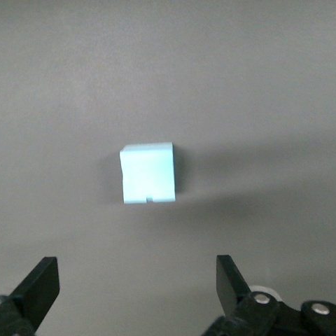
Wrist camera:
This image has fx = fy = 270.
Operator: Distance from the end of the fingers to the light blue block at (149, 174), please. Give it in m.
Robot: Measured from the fingertips, the light blue block at (149, 174) is 0.165 m away.
